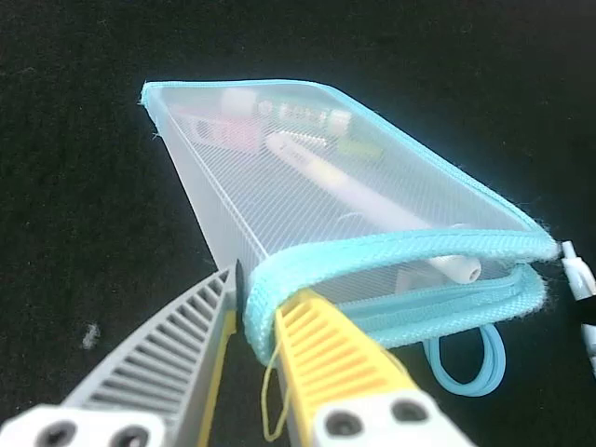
1. Estimate the real-world distance between the point at (587, 152) and the point at (34, 51). I need it in inches. Return JSON.
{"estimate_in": 19.6}
2. Report the depth value at the point at (113, 21). I need it in inches. Return JSON.
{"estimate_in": 16.5}
3. From where the camera is, is the point at (34, 51) the more distant one compared to the point at (569, 396)? Return JSON.
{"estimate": true}
